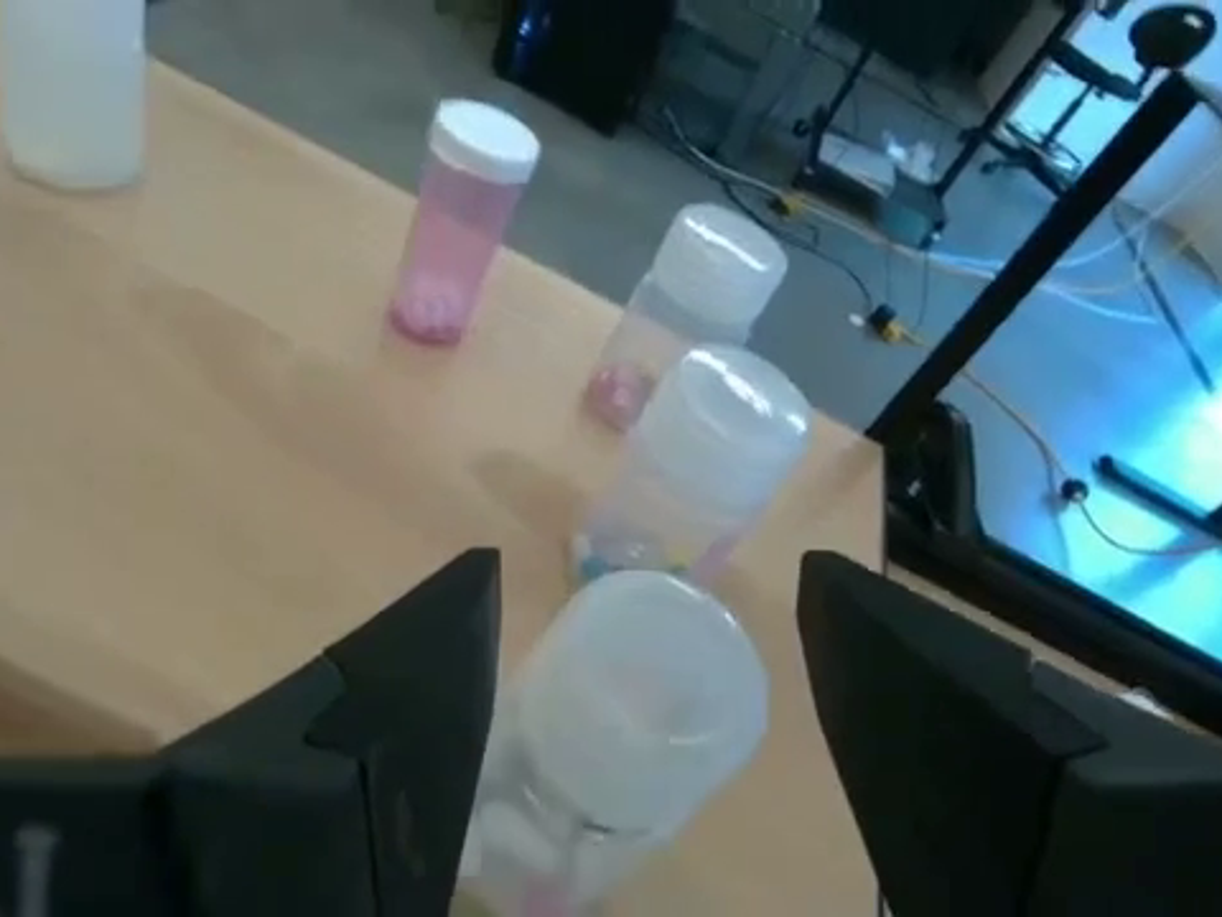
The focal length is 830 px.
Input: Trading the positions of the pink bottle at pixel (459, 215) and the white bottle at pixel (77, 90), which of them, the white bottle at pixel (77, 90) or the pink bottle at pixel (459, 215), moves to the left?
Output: the pink bottle
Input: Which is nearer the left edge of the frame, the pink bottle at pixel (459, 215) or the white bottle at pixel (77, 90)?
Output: the white bottle
